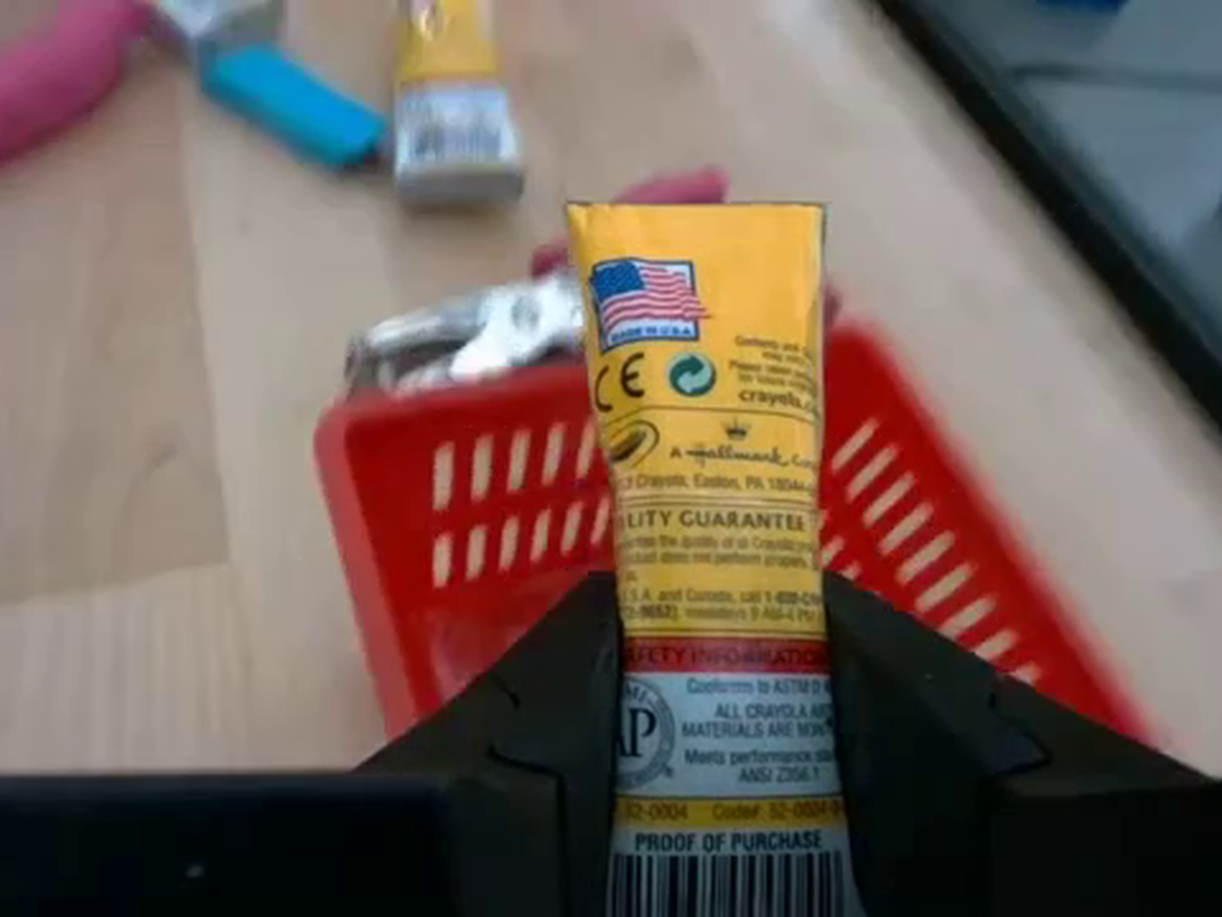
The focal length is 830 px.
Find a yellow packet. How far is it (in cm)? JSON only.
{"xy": [698, 276], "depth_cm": 10.0}
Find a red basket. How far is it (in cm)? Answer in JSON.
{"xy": [467, 492], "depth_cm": 14.9}
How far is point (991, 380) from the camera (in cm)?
25.9
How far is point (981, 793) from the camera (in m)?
0.060
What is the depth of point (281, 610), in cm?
16.4
